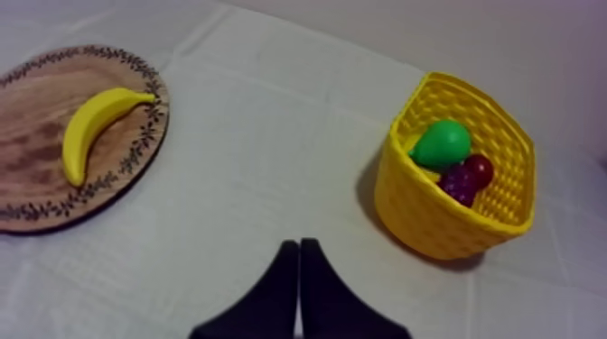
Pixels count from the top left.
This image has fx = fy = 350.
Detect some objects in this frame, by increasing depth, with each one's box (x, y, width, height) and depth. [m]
1. yellow basket: [375, 72, 161, 188], 0.318 m
2. yellow toy banana: [62, 87, 92, 100], 0.340 m
3. round wooden board: [0, 45, 169, 189], 0.354 m
4. green toy fruit: [409, 120, 63, 51], 0.427 m
5. red toy fruit: [463, 154, 31, 35], 0.429 m

